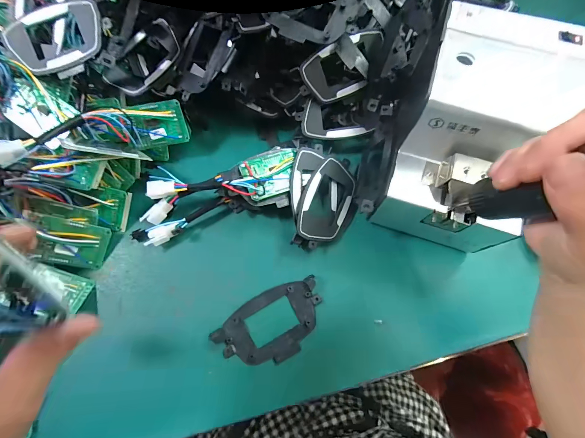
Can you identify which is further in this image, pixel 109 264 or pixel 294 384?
pixel 109 264

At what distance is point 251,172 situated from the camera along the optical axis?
30.9 cm

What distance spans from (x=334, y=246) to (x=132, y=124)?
27.9cm

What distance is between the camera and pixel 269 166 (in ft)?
1.041

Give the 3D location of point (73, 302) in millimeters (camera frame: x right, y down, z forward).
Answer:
(-232, 89, 290)

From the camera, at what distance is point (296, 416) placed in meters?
0.409

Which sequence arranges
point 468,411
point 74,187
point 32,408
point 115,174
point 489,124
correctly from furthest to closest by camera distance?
point 468,411
point 115,174
point 74,187
point 489,124
point 32,408

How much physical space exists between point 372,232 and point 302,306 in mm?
120

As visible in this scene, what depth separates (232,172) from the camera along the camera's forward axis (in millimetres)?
305

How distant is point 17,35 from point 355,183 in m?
0.393

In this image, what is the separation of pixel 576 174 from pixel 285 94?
1.080 ft

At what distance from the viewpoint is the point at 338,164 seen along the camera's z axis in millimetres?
329

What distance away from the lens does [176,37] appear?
0.324 meters

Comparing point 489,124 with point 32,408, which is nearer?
point 32,408

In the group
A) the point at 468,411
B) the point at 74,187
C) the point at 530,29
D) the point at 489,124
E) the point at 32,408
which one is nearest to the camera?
the point at 32,408

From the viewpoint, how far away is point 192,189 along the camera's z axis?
334 mm

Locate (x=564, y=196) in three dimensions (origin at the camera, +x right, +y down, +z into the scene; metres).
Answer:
(0.125, -0.011, 0.126)

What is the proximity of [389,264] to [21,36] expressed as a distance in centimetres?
46.5

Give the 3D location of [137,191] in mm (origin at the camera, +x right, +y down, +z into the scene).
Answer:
(-187, -33, 332)

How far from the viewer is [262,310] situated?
0.984ft

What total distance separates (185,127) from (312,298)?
257 mm

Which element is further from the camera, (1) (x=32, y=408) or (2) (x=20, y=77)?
(2) (x=20, y=77)

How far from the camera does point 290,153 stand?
0.329 meters
